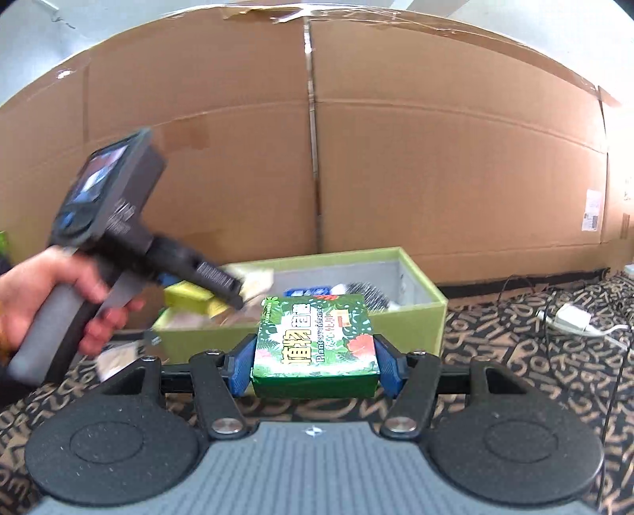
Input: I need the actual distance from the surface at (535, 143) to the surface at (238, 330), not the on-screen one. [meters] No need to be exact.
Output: Just about 0.54 m.
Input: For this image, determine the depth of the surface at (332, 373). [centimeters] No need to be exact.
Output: The depth is 11 cm.
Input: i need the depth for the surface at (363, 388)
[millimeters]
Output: Approximately 114 mm.
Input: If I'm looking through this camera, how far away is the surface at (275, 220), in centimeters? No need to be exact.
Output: Roughly 39 cm.
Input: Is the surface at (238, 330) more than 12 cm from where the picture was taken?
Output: yep
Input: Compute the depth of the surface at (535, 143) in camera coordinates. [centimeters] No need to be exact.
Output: I'd estimate 38 cm.
